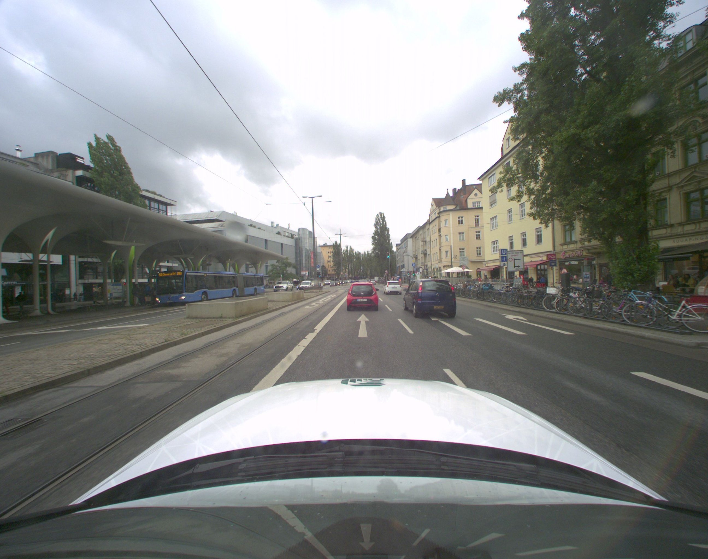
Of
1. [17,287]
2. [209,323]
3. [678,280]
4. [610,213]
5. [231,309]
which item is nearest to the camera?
[209,323]

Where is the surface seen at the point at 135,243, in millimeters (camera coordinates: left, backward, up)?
(19728, -23377, 3026)

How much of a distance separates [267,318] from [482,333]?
8.28 m

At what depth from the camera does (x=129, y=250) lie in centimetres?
2381

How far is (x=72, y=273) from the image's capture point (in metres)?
43.6

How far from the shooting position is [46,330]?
10.9 metres

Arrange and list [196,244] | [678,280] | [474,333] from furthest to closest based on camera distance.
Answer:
[196,244], [678,280], [474,333]

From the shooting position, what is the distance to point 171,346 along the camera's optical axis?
6.55 m

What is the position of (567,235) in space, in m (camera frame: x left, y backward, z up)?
(-20.94, -26.64, 4.24)

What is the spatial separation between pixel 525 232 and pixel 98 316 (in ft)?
136

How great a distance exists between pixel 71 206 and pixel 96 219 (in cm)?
543

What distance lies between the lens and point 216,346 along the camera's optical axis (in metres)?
6.41

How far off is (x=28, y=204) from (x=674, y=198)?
3739 centimetres

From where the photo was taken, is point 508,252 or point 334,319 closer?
point 334,319

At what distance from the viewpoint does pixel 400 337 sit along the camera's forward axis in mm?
6908

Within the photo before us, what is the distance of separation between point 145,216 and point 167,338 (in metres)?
15.1

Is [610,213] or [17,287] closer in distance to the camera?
[610,213]

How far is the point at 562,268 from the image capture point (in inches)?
1072

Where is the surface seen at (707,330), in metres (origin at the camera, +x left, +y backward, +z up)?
(-8.84, -6.71, -1.33)

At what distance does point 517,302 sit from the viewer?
43.9 ft

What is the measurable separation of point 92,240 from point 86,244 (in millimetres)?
1194

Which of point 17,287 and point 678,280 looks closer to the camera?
point 678,280

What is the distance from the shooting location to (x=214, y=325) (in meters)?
8.93
